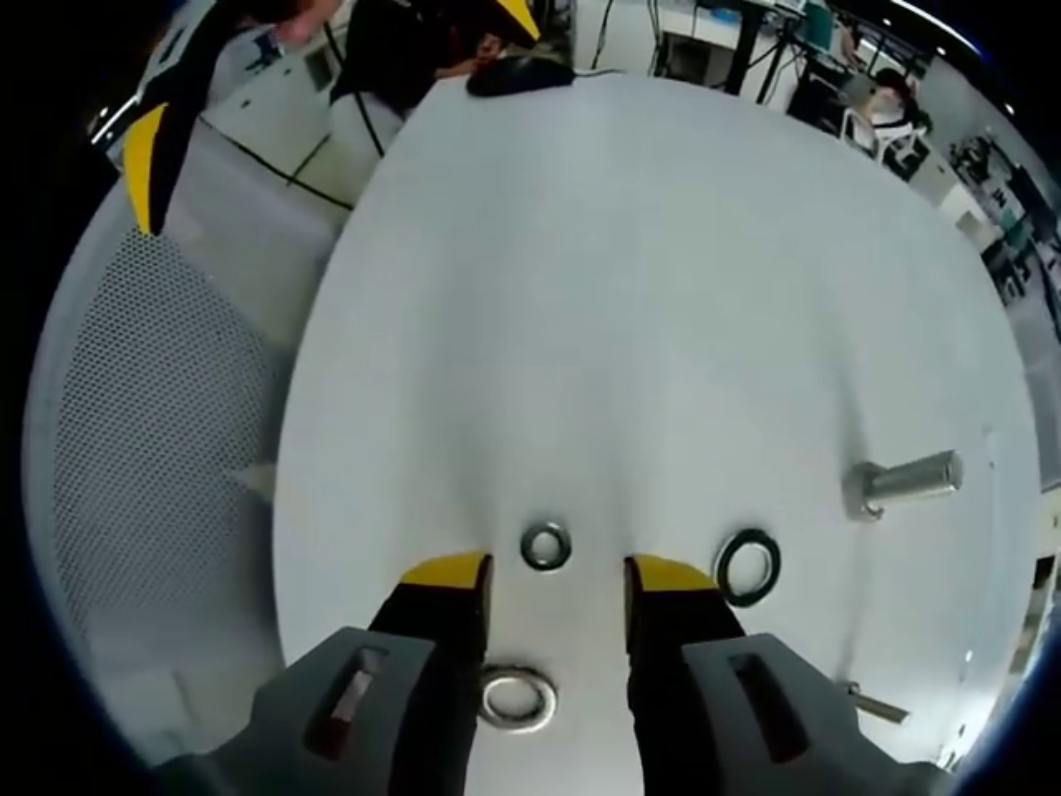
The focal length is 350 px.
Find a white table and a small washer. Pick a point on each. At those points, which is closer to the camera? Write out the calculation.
White table: at (663, 247), depth: about 16.8 cm
Small washer: at (546, 544), depth: about 12.4 cm
Compare the depths: 12.4 < 16.8
Closer to the camera: small washer
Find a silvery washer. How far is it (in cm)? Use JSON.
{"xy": [514, 697], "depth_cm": 10.3}
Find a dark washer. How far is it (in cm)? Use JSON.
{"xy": [748, 564], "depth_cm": 11.7}
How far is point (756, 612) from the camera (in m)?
0.11
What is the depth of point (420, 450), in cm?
13.7
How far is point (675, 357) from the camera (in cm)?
14.7
